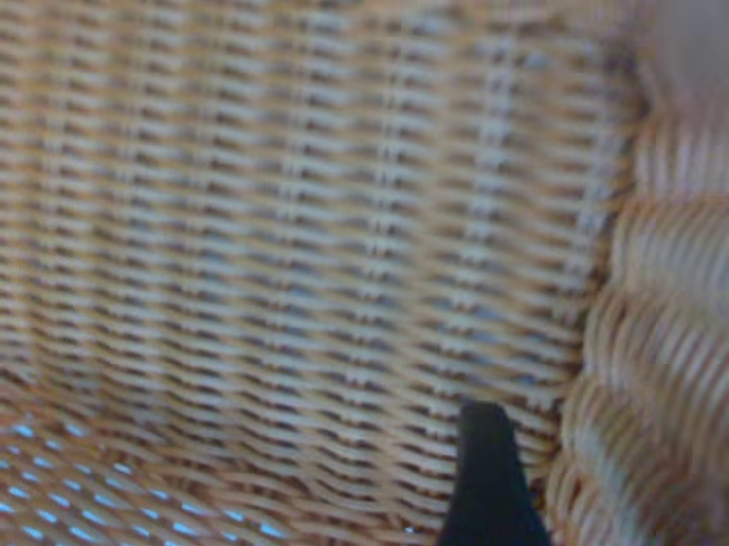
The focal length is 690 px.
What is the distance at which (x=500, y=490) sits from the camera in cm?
9.3

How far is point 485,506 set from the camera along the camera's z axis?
90 mm

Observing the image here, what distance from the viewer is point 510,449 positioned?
105 millimetres

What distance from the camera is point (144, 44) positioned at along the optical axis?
0.177m

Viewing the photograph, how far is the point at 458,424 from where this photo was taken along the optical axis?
0.169 m

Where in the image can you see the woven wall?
(286, 228)

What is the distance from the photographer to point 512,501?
0.300 feet

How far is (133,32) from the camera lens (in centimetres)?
17.7
